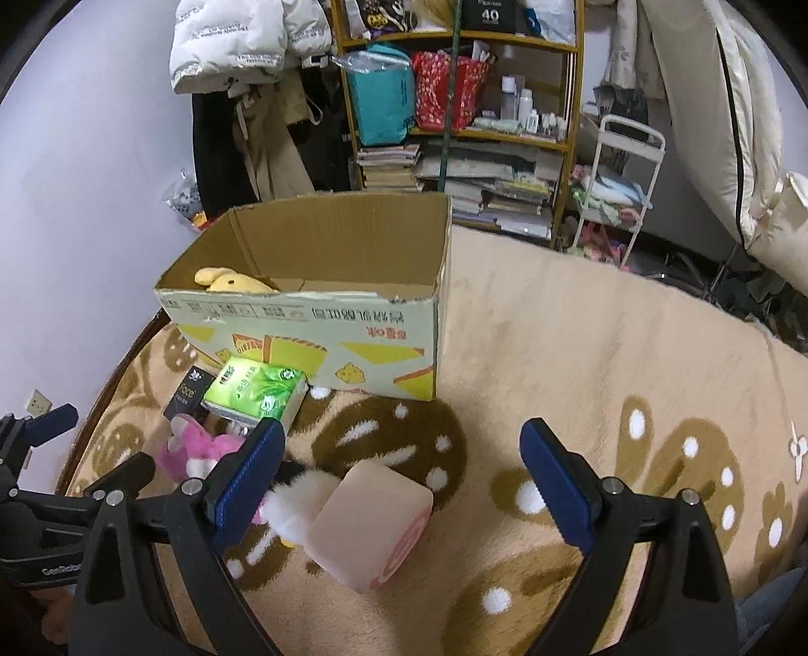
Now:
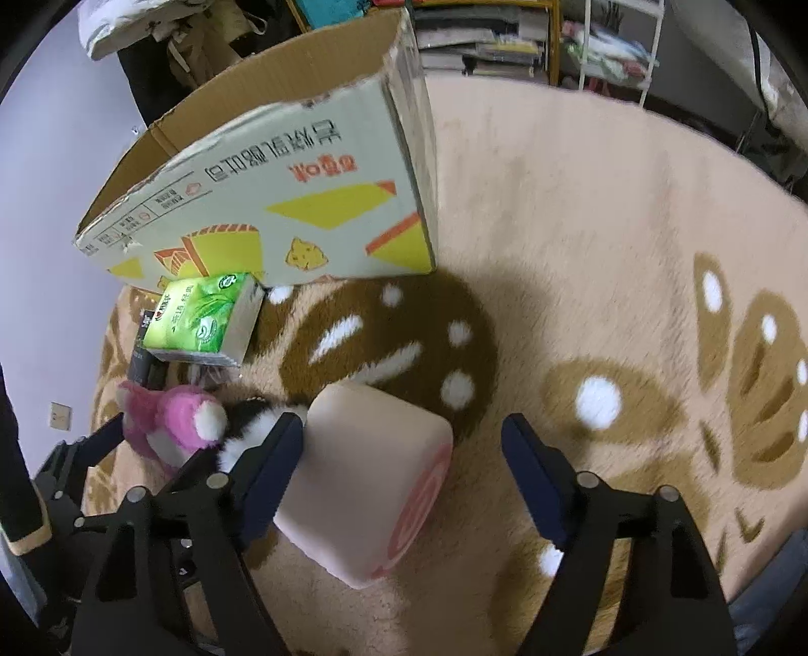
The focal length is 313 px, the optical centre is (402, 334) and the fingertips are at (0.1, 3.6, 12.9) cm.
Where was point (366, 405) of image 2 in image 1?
[382, 474]
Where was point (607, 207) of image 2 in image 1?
[562, 365]
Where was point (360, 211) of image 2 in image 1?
[398, 359]
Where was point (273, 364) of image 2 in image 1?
[308, 440]
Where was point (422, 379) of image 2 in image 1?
[414, 469]
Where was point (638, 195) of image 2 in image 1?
[589, 354]
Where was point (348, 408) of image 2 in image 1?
[371, 475]
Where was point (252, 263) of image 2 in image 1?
[309, 367]
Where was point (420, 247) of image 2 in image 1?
[428, 386]
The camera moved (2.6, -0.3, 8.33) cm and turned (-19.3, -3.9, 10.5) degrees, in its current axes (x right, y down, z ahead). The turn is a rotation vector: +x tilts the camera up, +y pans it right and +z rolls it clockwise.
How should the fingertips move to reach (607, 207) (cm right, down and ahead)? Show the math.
Same point in image 1: (562, 365)
Lens distortion: too large to triangulate
Estimated depth ≈ 16.1 cm
Right of the camera ≈ 13.6 cm
Down from the camera ≈ -8.4 cm
Offset = (right, down, depth) - fingertips = (13.6, -8.4, 16.1) - (0.1, 3.6, 12.9) = (13.5, -12.0, 3.2) cm
Between the fingers? no
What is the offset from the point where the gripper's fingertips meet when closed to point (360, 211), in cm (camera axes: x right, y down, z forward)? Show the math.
Same point in image 1: (398, 359)
Lens distortion: small
Without the rotation = (398, 359) rotated by (19.3, 3.9, -10.5) degrees = (414, 251)
Parallax in x = 414 - 360 = 54 px
Pixels from centre = 414 - 402 = 12 px
Depth = (focal length * move right - pixels from centre * move ahead) / parallax = (313 * 2.6 - 12 * 8.33) / 54 = (813.8 - 99.96) / 54 = 713.84 / 54 = 13.2 cm
Right of the camera ≈ -1.9 cm
Down from the camera ≈ -5.5 cm
Offset = (right, down, depth) - fingertips = (-1.9, -5.5, 13.2) - (0.1, 3.6, 12.9) = (-2.0, -9.1, 0.3) cm
Between the fingers? no
